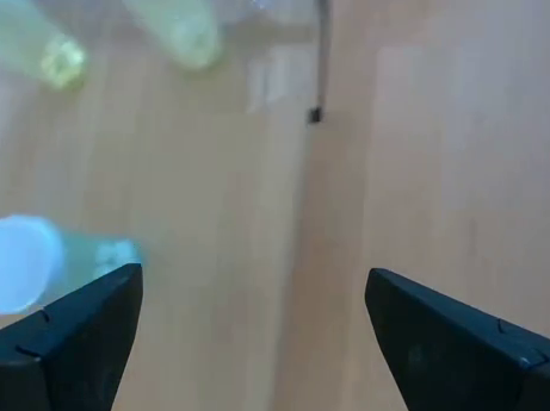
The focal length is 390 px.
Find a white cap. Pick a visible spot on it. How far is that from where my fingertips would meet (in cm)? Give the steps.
Where the fingertips would meet: at (256, 285), depth ≈ 11.0 cm
White cap: at (17, 260), depth ≈ 10.7 cm
Ahead = object depth - fingertip depth = 10.7 - 11.0 = -0.3 cm
Right of the fingertips ≈ -6.7 cm
Down from the fingertips ≈ -0.7 cm
Distance = sqrt(ahead^2 + right^2 + down^2) = sqrt((-0.3)^2 + (-6.7)^2 + (-0.7)^2) = 6.7 cm
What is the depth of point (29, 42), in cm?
15.4
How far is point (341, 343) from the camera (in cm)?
27.6
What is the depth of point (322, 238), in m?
0.287
